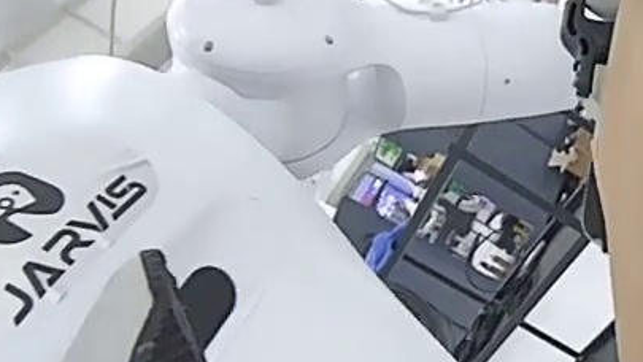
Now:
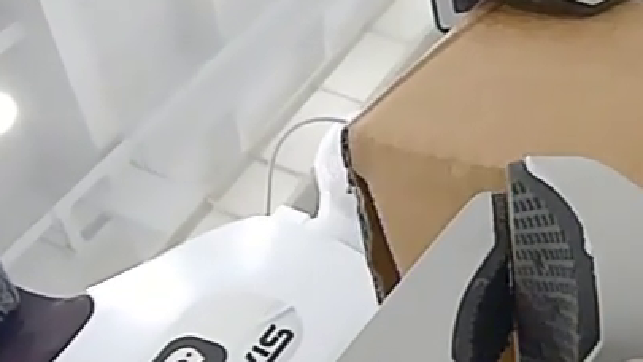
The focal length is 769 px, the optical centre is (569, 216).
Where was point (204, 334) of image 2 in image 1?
[36, 172]
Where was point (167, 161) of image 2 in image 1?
out of view
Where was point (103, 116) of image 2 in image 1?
out of view
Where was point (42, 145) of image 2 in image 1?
out of view
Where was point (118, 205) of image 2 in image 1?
out of view
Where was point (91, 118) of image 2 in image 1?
out of view
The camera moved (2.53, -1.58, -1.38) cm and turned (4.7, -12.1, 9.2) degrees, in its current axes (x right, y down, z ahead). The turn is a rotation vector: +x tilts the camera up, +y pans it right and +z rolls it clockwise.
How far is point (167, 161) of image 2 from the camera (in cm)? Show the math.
In image 1: out of view, so can't triangulate
Estimated depth ≈ 509.9 cm
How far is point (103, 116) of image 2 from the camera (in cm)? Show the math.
In image 1: out of view, so can't triangulate
Estimated depth ≈ 462.6 cm
